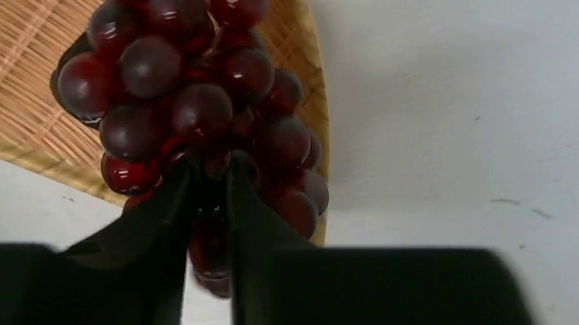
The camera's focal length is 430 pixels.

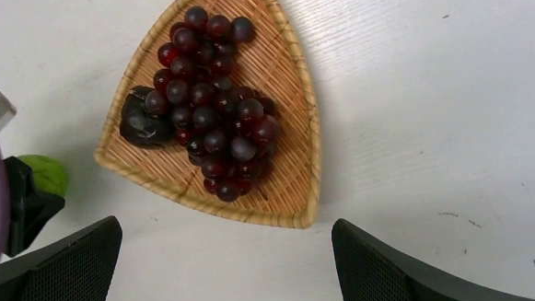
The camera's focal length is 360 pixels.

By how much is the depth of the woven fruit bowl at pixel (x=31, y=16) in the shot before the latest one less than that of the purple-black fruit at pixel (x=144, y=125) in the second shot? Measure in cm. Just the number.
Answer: 6.3
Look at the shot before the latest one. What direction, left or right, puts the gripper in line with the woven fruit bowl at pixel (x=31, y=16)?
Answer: left
